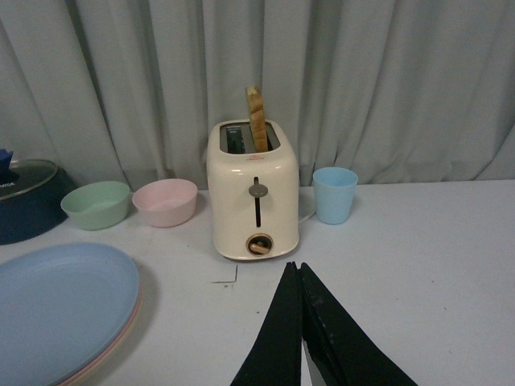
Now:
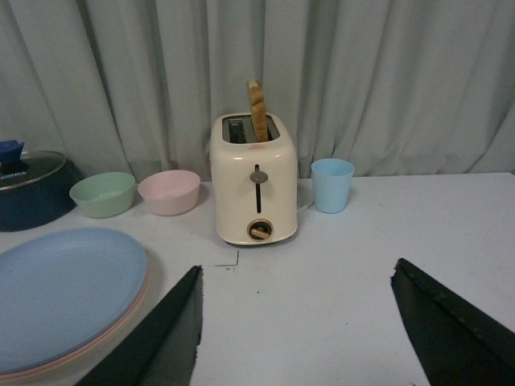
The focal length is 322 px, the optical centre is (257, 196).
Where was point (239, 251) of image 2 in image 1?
[238, 266]
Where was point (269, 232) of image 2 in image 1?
[269, 247]
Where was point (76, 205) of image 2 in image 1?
[67, 217]
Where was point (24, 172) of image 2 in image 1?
[12, 183]
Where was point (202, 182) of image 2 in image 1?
[199, 191]
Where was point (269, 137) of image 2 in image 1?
[269, 147]
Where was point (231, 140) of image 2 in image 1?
[229, 149]
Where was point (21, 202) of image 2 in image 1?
[9, 214]
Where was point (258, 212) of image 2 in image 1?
[258, 226]
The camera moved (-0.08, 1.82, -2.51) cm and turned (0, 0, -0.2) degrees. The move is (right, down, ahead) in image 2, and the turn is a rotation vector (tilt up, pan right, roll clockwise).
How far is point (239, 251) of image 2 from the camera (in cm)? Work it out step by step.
Match in image 1: (238, 266)
Lens distortion: small
With the camera's turn undone = (238, 266) rotated by (0, 0, 0.2) degrees = (238, 266)
Shift in y = 266 - 251 = 15 px
Pixels from centre = 266 - 196 = 70 px
Depth = (focal length × move down - pixels from centre × move ahead) / shift = (322 × 1.82 - 70 × (-2.51)) / 15 = (586.04 - (-175.7)) / 15 = 761.74 / 15 = 50.8 cm
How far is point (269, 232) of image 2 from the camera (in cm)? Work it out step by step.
Match in image 1: (269, 247)
Lens distortion: small
With the camera's turn undone = (269, 247) rotated by (0, 0, 0.2) degrees = (269, 247)
Shift in y = 247 - 232 = 15 px
Pixels from centre = 247 - 196 = 51 px
Depth = (focal length × move down - pixels from centre × move ahead) / shift = (322 × 1.82 - 51 × (-2.51)) / 15 = (586.04 - (-128.01)) / 15 = 714.05 / 15 = 47.6 cm
